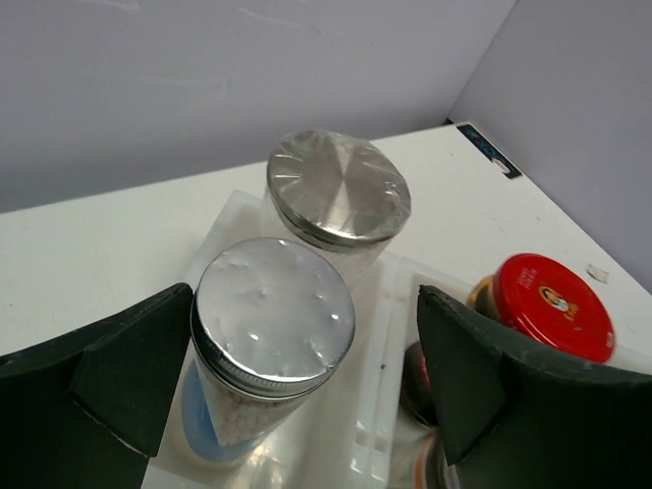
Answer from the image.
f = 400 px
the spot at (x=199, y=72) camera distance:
33 centimeters
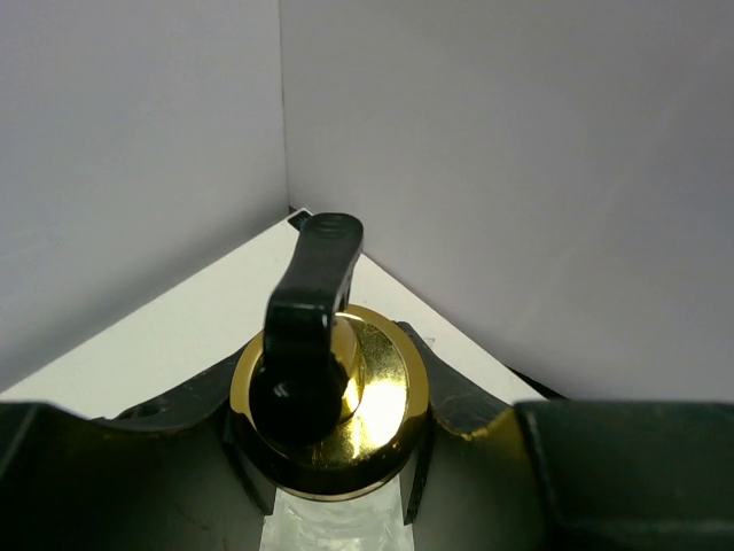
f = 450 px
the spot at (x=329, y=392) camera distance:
8 centimeters
